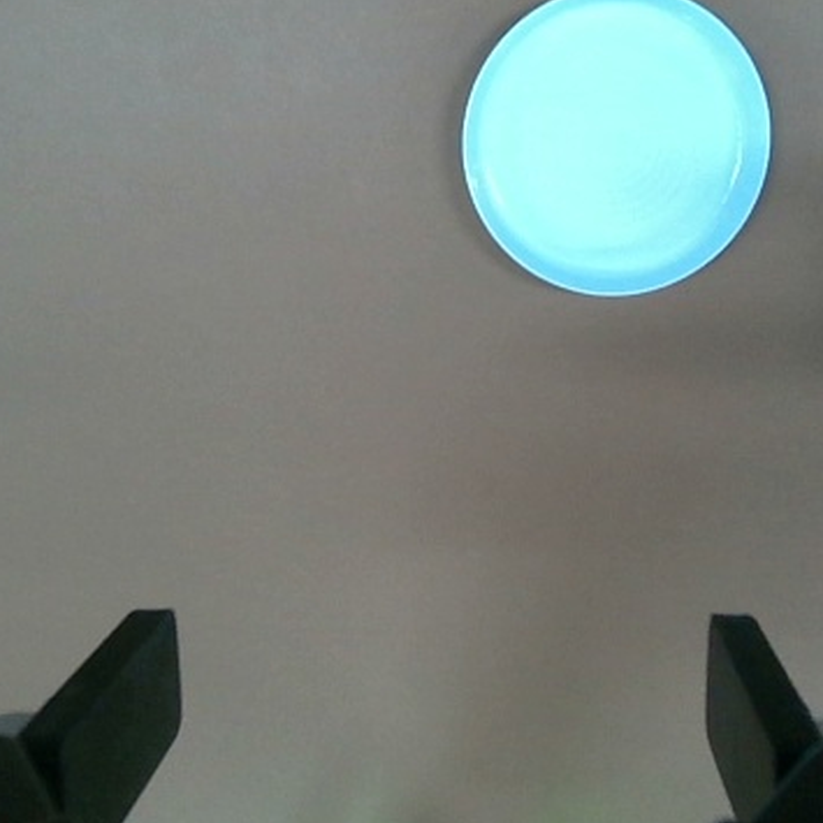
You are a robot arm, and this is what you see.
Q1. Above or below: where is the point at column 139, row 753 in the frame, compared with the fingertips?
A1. Below

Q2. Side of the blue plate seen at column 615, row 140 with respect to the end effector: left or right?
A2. Right

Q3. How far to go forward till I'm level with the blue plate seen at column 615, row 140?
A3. 408 millimeters

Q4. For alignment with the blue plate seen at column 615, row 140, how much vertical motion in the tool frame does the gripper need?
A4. Up by 142 millimeters

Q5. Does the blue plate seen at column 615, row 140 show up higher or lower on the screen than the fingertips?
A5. Higher

